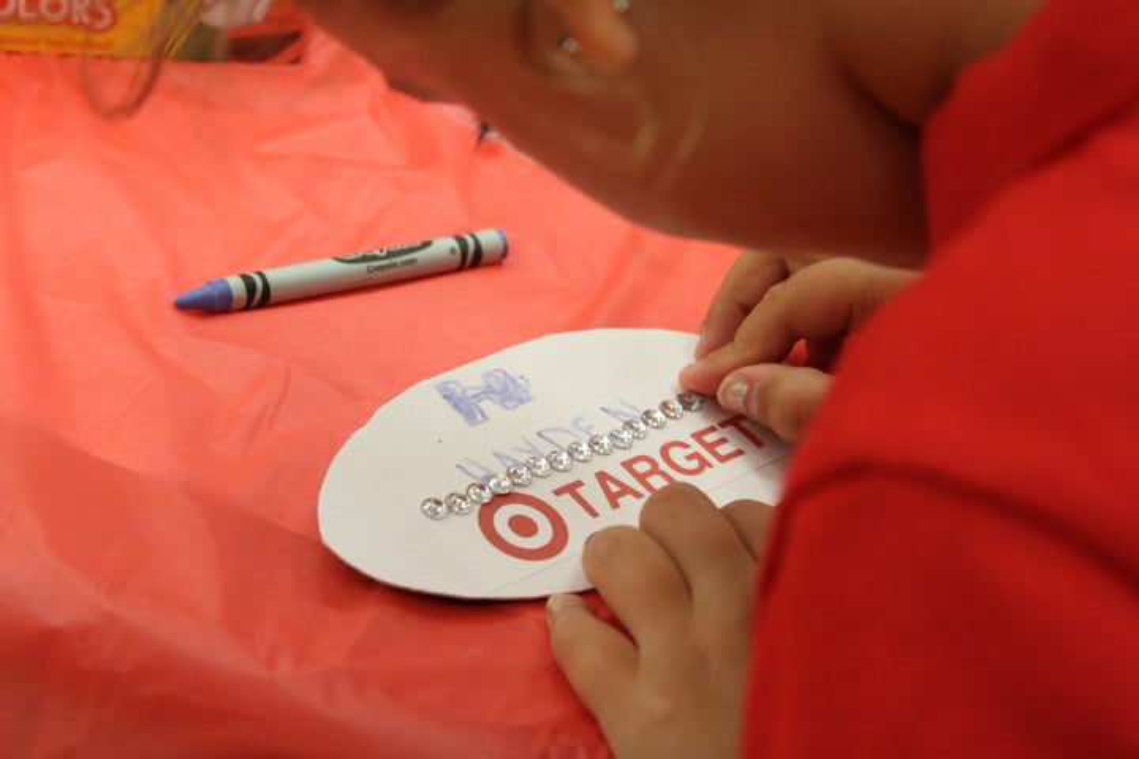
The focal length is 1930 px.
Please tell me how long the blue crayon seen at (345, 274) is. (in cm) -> I'd guess 9.0 centimetres.
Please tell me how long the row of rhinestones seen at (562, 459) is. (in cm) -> I'd guess 6.9 centimetres.
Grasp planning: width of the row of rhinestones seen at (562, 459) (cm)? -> 0.5 centimetres, roughly.
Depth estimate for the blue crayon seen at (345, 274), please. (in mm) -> The depth is 511 millimetres.
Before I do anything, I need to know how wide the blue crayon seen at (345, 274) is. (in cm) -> About 0.8 centimetres.
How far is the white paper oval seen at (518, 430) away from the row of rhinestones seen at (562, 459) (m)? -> Roughly 0.015 metres.
